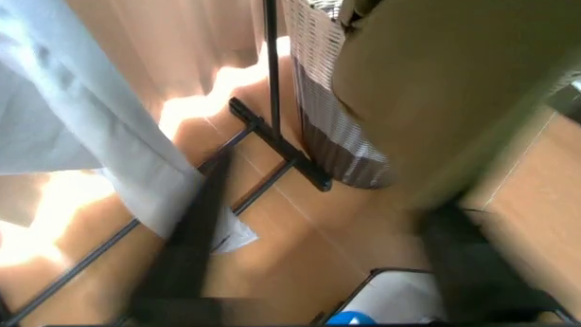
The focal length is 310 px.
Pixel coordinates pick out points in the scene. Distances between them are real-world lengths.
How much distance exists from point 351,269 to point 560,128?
0.779 m

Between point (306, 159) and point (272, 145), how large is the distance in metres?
0.100

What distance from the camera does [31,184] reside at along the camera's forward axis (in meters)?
0.688

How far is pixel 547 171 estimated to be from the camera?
33.52 inches

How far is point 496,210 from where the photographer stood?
2.623 feet

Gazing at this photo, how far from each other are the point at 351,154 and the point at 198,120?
0.446 metres

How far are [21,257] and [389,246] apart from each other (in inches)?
33.41

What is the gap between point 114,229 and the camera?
730 mm

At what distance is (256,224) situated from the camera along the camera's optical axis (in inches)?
30.16

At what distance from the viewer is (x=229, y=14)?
678mm

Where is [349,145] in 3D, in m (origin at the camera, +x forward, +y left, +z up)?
(0.654, -0.126, 0.039)

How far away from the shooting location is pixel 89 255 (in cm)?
69.9

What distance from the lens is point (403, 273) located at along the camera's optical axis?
19.03 inches

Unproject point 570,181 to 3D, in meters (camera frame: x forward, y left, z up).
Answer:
(0.836, -0.771, -0.050)

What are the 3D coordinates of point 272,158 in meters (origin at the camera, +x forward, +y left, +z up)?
(0.835, 0.049, 0.013)

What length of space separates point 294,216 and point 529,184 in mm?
654

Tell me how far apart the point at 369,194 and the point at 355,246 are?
145 mm

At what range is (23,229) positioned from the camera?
0.681 m
